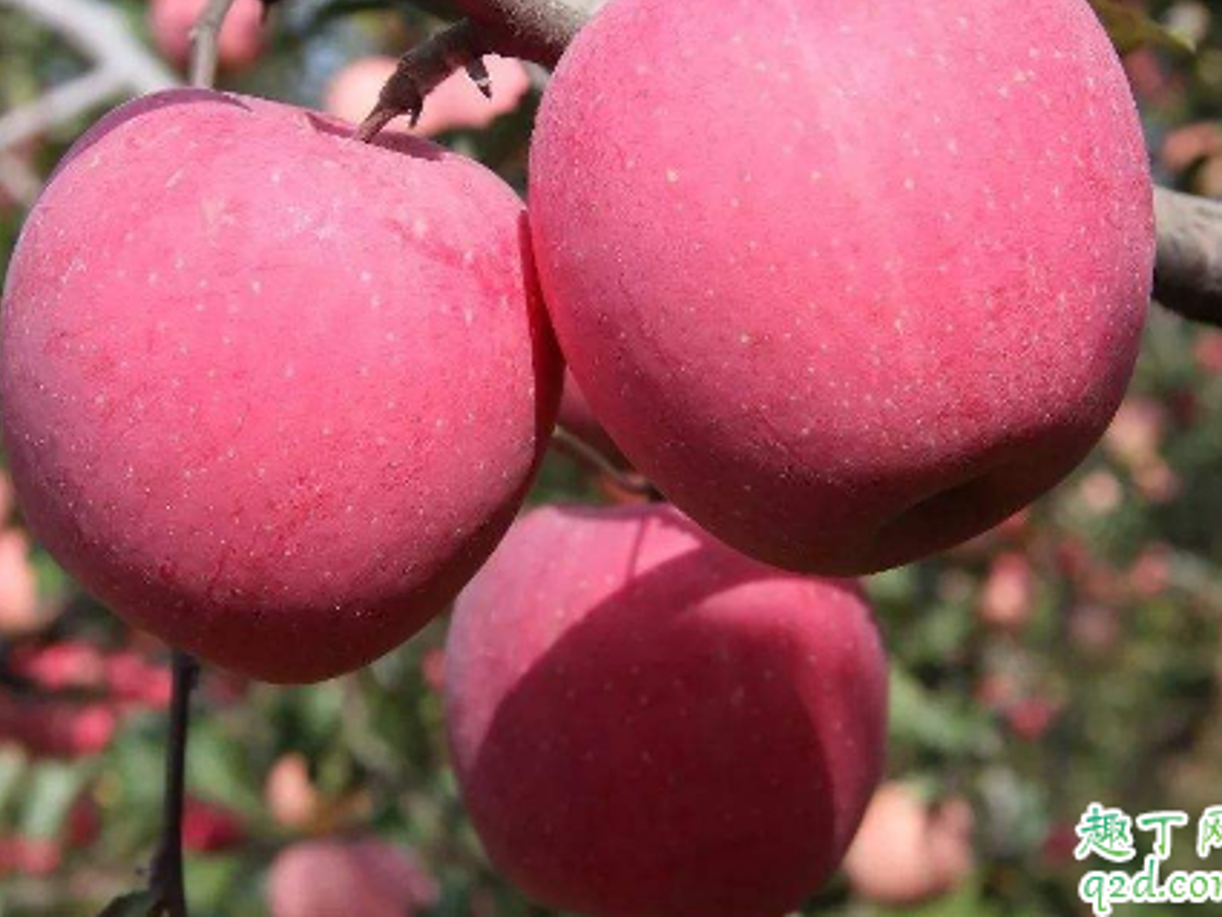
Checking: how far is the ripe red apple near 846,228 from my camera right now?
336 mm.
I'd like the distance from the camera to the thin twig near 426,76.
373 mm.
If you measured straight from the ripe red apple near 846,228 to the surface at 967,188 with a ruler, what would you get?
17 mm.
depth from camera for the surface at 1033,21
352 mm.
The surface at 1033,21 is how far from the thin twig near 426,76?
89 mm.
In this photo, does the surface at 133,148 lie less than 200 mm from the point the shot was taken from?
No.
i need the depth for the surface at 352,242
355 mm.
